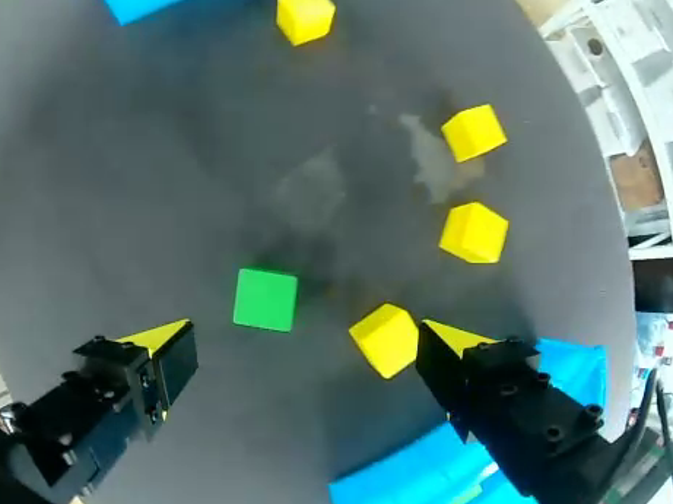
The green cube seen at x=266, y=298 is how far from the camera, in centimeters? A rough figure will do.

I'd say 15 cm.

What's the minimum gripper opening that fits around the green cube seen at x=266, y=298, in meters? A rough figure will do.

Maybe 0.03 m.

